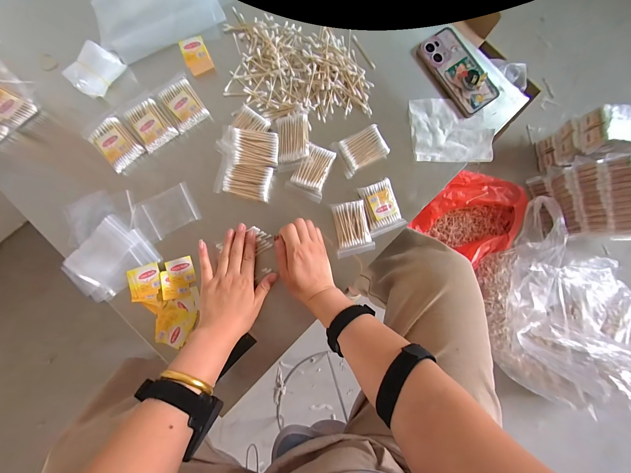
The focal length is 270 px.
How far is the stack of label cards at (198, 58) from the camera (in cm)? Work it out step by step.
Edge pixels: (188, 38), (203, 73)
Actual size ~ 6.6 cm
Apparent size = sqrt((203 - 188)**2 + (73 - 38)**2) = 38 px
Depth = focal length * actual size / apparent size = 270 * 6.6 / 38 = 46.9 cm
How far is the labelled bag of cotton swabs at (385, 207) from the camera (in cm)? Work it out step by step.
Edge pixels: (371, 184), (389, 231)
Actual size ~ 8.7 cm
Apparent size = sqrt((389 - 371)**2 + (231 - 184)**2) = 50 px
Depth = focal length * actual size / apparent size = 270 * 8.7 / 50 = 47.0 cm
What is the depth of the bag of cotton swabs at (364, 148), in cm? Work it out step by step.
Edge pixels: (342, 161), (385, 141)
Actual size ~ 8.3 cm
Apparent size = sqrt((385 - 342)**2 + (161 - 141)**2) = 47 px
Depth = focal length * actual size / apparent size = 270 * 8.3 / 47 = 47.7 cm
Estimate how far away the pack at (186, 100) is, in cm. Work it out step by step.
Edge pixels: (169, 82), (196, 125)
Actual size ~ 8.7 cm
Apparent size = sqrt((196 - 169)**2 + (125 - 82)**2) = 51 px
Depth = focal length * actual size / apparent size = 270 * 8.7 / 51 = 46.1 cm
